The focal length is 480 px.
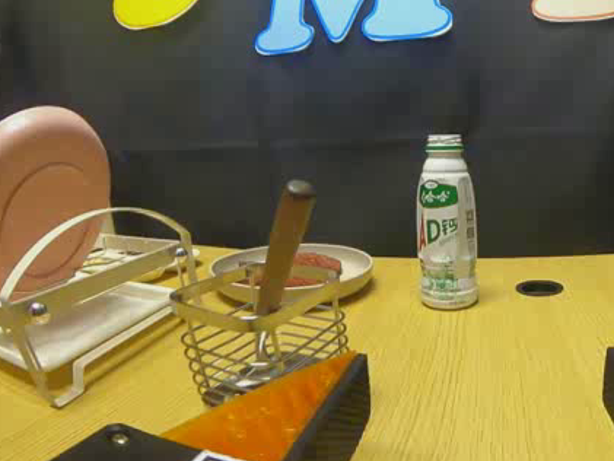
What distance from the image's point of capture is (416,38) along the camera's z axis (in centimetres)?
67.0

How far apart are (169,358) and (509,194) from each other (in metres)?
0.53

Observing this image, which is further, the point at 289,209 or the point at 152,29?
the point at 152,29

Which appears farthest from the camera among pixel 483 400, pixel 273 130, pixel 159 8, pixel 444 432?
pixel 159 8

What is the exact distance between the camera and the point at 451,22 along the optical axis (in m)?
0.65

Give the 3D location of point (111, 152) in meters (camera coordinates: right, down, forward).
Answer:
(-0.418, -0.159, 0.921)

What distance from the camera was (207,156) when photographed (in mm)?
840

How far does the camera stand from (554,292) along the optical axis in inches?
18.57

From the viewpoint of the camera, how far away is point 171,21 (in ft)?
2.76

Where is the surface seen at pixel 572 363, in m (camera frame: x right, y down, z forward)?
(0.184, 0.121, 0.303)

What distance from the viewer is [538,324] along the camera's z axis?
15.46 inches

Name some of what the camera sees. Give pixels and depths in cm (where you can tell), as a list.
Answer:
- pink plate (26, 197)
- small flat dish (350, 260)
- wire basket (261, 340)
- dish rack (26, 298)
- bottle (448, 225): 44.8 cm
- spoon (280, 239): 20.0 cm

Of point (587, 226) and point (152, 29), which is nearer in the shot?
point (587, 226)

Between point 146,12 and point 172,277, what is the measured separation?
2.058ft

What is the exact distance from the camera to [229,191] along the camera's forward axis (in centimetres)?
83.3

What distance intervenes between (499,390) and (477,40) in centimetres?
58.7

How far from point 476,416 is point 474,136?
518 mm

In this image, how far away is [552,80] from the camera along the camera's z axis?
1.971ft
